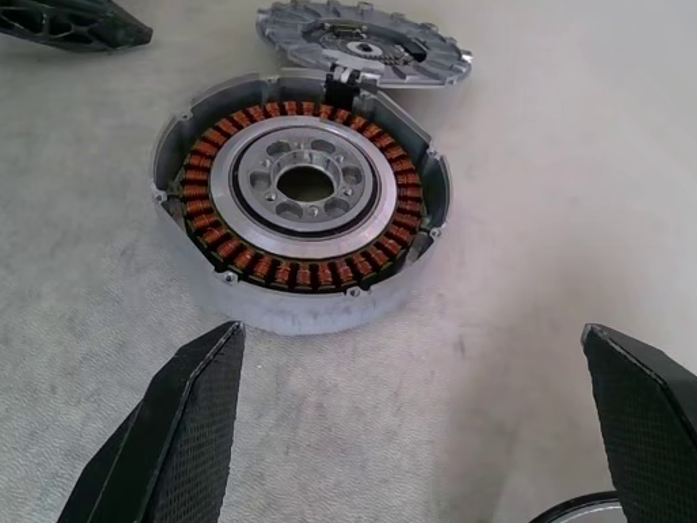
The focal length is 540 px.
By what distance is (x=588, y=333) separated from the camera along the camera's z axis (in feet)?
0.343

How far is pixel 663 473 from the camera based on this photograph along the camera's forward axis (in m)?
0.076

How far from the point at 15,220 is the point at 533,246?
0.569ft

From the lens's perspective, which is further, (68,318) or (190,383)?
(68,318)

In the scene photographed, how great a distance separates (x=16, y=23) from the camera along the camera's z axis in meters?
0.192

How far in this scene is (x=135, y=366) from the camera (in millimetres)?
151

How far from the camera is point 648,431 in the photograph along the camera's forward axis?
0.080 m

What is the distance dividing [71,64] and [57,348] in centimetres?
12.1

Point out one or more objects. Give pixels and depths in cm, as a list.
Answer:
- motor housing (302, 203): 16.0 cm

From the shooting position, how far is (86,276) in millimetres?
163

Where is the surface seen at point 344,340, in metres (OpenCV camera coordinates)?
(-0.001, 0.024, 0.165)

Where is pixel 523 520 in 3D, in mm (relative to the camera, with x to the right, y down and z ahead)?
(47, 69, 143)

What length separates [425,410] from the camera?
0.513ft

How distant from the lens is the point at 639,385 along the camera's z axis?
84 millimetres

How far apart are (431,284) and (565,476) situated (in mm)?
70

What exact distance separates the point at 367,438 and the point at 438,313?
0.047 metres

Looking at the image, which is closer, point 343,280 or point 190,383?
point 190,383

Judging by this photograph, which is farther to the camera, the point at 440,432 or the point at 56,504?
the point at 440,432
